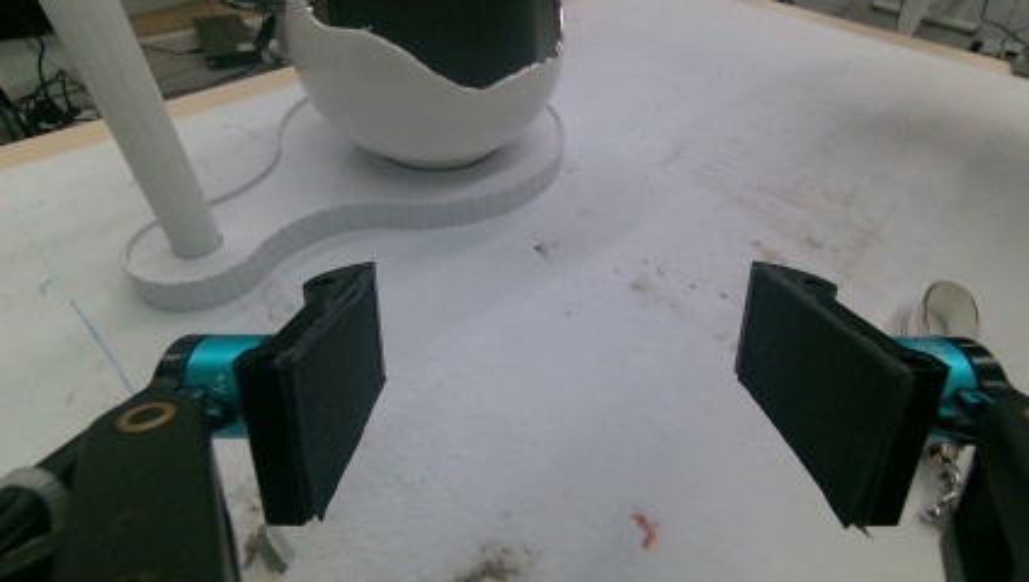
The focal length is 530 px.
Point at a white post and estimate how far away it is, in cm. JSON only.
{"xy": [129, 86], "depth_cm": 18.2}
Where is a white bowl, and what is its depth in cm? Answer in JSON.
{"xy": [433, 124], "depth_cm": 24.2}
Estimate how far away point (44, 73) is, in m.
1.684
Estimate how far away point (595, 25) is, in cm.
50.2
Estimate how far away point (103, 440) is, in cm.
6.0
